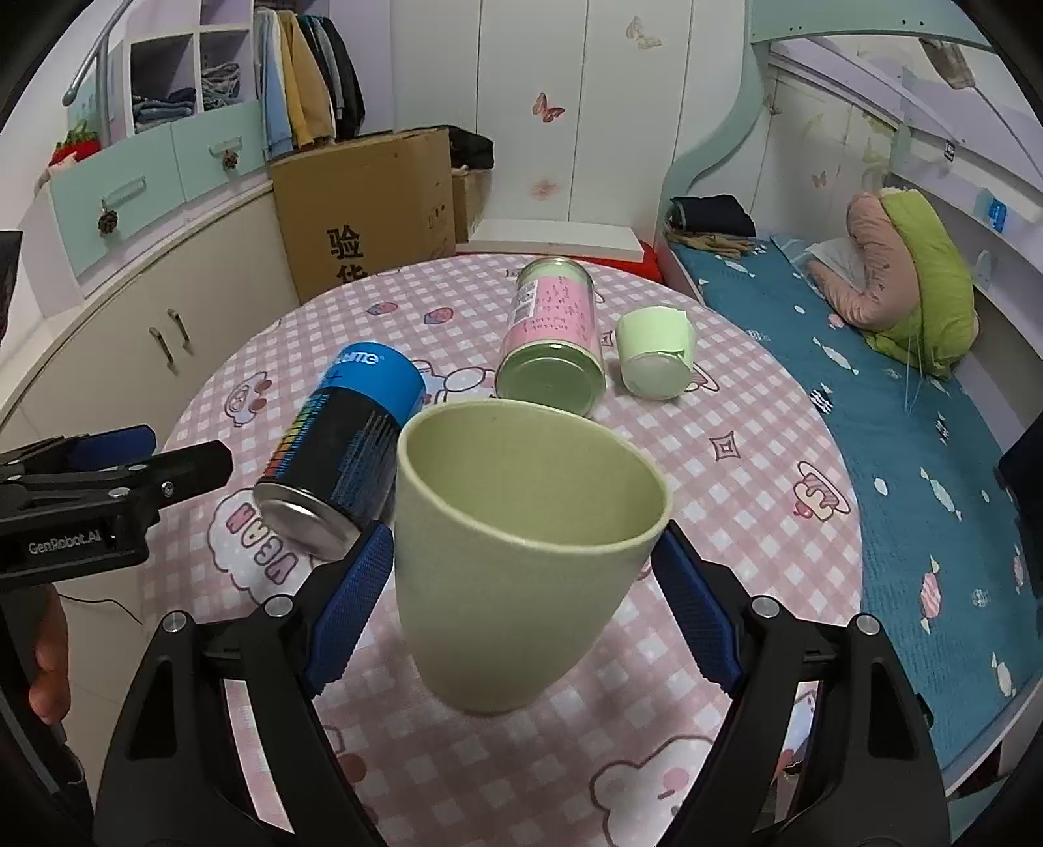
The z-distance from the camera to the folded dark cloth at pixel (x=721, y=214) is 119.8 cm.
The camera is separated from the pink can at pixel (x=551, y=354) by 22.4 cm.
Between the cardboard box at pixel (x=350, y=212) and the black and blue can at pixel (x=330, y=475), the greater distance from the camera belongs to the cardboard box.
